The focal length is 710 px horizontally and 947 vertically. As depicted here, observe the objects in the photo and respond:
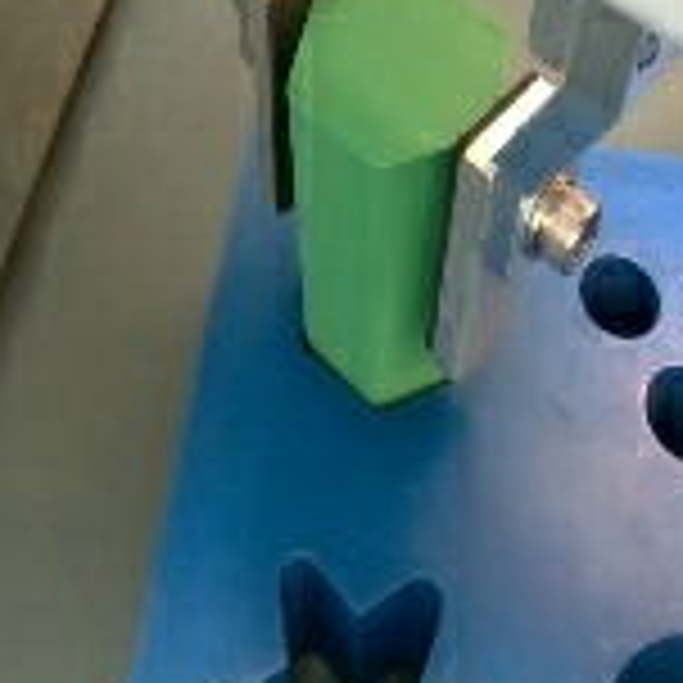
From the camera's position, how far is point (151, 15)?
0.29m

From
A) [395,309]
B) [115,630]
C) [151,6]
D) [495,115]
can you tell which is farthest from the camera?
[151,6]

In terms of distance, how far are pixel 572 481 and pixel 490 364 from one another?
26mm

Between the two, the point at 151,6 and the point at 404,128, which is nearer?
the point at 404,128

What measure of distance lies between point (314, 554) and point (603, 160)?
0.11 m

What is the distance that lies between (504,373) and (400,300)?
3.4cm

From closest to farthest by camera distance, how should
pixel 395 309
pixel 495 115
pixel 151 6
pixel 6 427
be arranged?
pixel 495 115 → pixel 395 309 → pixel 6 427 → pixel 151 6

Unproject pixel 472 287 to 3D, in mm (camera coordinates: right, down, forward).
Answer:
(23, -7, 127)

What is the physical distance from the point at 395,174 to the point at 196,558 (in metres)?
0.07

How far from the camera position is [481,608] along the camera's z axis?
0.14 meters

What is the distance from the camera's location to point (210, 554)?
14.0 cm

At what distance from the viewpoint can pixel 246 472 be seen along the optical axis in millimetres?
148

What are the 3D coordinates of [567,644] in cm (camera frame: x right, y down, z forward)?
(4.3, 4.3, 13.2)

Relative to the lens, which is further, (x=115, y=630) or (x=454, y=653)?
(x=115, y=630)

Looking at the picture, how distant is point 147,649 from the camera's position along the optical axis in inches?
5.18

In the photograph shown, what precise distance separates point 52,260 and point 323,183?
0.14 m

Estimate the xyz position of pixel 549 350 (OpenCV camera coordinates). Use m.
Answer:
(0.047, 0.002, 0.161)

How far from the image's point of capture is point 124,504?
19.7cm

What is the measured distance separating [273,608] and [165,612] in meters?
0.02

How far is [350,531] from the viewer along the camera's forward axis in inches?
5.58

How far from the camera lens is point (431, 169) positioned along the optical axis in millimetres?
123

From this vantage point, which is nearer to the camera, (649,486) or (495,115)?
(495,115)

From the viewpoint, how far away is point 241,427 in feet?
0.50
